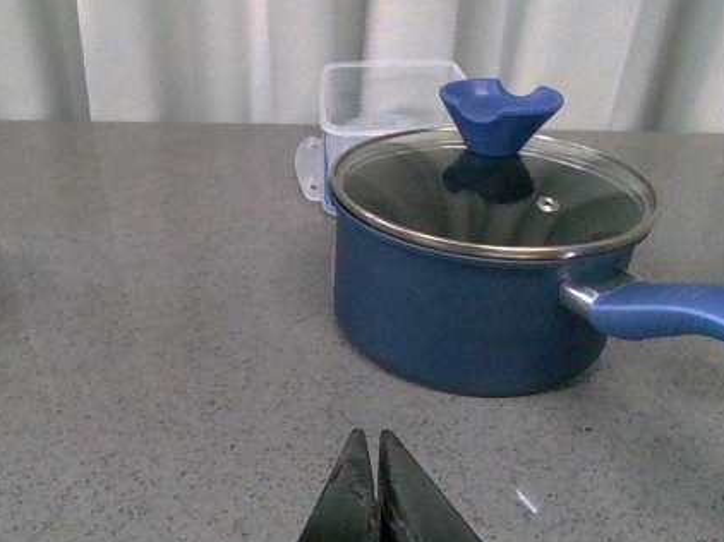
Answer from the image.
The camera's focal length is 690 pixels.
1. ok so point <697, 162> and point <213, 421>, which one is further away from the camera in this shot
The farther one is point <697, 162>.
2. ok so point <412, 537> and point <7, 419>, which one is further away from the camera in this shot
The farther one is point <7, 419>.
